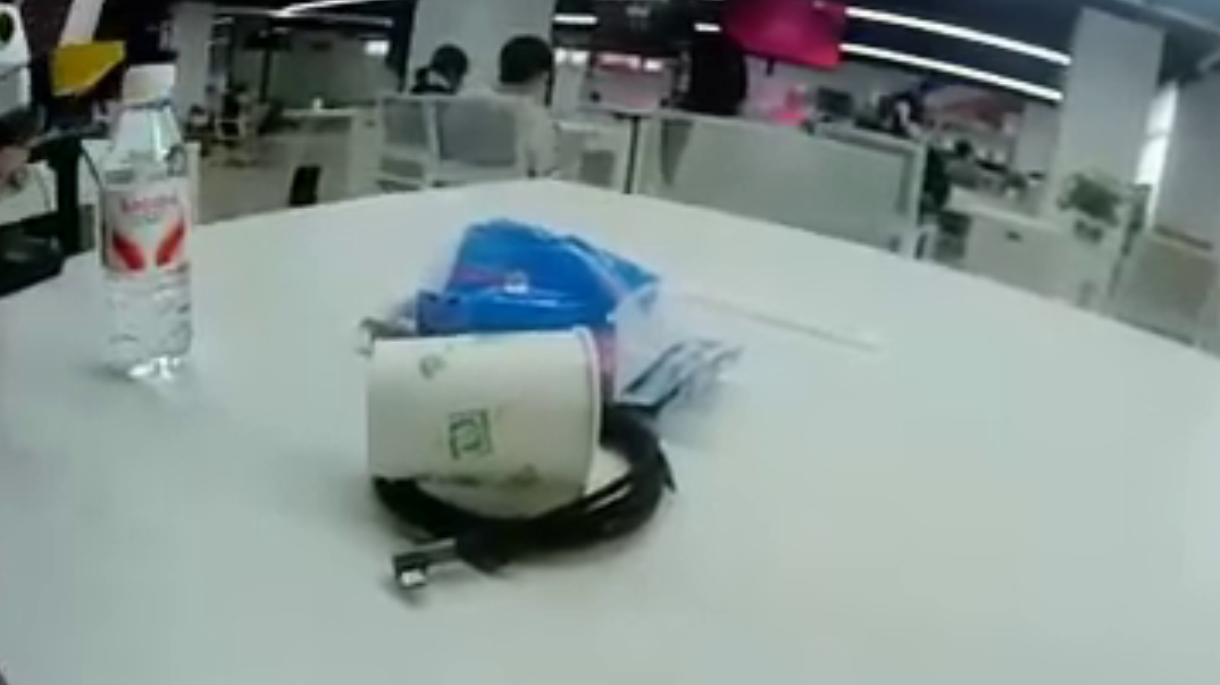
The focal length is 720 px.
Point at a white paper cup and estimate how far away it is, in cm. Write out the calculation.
Position in the image: (478, 414)
Opposite edges: (369, 422), (598, 422)
Size in the image = 598 - 369 = 229 px
Real size ≈ 8.8 cm
Distance from the camera = focal length × real size / size in the image = 720 × 8.8 / 229 = 27.7 cm
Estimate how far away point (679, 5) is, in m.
4.60
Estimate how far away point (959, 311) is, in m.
0.82
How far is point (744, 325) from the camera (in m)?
0.59
